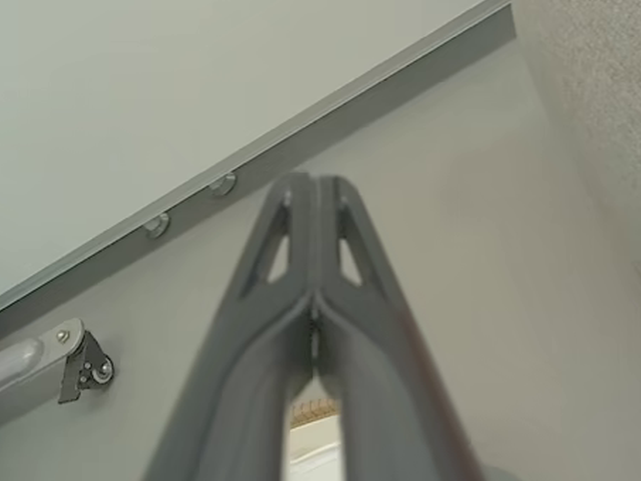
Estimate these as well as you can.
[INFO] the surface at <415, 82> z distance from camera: 78.6 centimeters
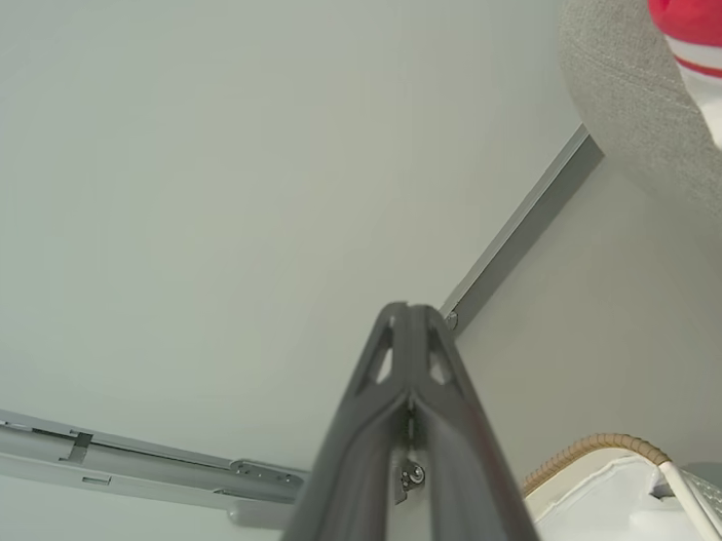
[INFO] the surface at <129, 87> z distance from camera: 57.0 centimeters
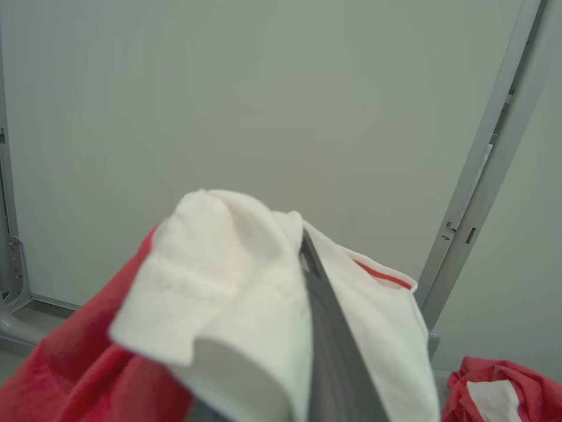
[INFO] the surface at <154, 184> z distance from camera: 61.6 centimeters
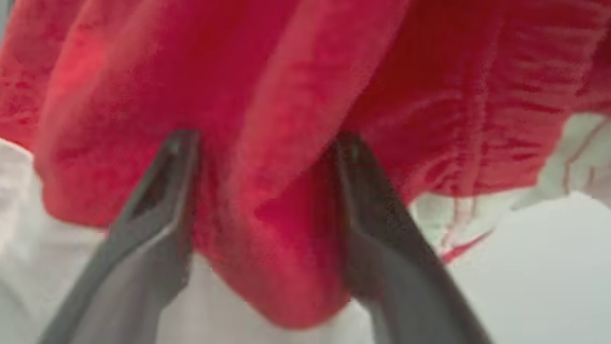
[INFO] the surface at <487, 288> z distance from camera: 66.8 centimeters
